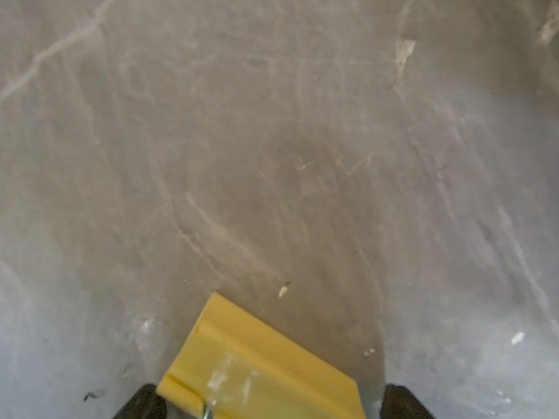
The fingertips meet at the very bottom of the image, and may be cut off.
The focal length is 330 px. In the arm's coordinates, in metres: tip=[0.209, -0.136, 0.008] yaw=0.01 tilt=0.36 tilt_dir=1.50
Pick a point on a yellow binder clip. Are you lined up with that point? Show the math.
Yellow binder clip: at (261, 384)
Going straight down, the gripper lands at: (267, 404)
Error right in the picture ≈ -0.001 m
Error up in the picture ≈ 0.011 m
Picture right, in the arm's axes = (cos(yaw), sin(yaw)) = (cos(0.01), sin(0.01)) = (1.000, 0.010)
Picture up, in the arm's axes = (-sin(yaw), cos(yaw)) = (-0.010, 1.000)
Move = error right × picture right + error up × picture up = -0.001 × (1.000, 0.010) + 0.011 × (-0.010, 1.000) = (-0.001, 0.011) m
New position = tip + move = (0.209, -0.136) + (-0.001, 0.011) = (0.208, -0.125) m
Distance to move = √((-0.001)² + 0.011²) = 0.011 m
Lined up (within 0.02 m)? 0.011 < 0.02, so yes
